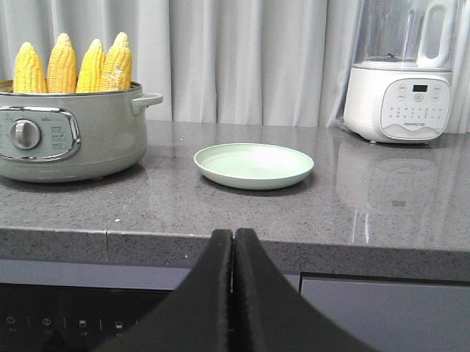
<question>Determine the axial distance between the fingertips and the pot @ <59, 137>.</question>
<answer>Still 0.362 m.</answer>
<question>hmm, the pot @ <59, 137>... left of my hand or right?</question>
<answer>Left!</answer>
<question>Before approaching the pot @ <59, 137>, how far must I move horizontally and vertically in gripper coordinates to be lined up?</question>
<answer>It's 0.227 m to the left and 0.067 m down.</answer>
